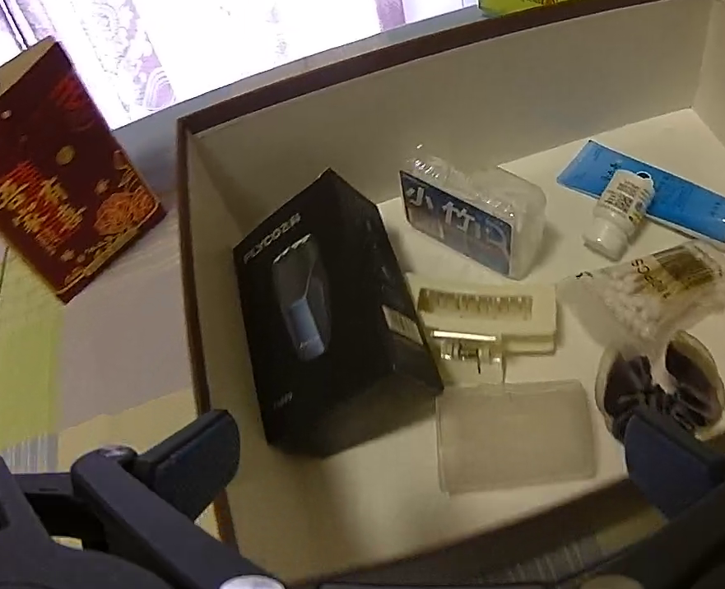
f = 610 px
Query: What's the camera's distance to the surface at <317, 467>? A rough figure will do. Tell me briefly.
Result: The surface at <317, 467> appears at a camera distance of 12 in.
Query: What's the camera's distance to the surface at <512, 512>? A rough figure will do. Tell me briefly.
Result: The surface at <512, 512> appears at a camera distance of 11 in.
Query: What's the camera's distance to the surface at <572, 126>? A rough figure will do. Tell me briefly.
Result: The surface at <572, 126> appears at a camera distance of 15 in.
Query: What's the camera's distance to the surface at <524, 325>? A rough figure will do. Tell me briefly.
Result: The surface at <524, 325> appears at a camera distance of 12 in.
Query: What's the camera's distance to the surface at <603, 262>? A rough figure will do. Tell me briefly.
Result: The surface at <603, 262> appears at a camera distance of 14 in.
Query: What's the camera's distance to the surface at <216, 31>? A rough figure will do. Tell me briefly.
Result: The surface at <216, 31> appears at a camera distance of 51 in.
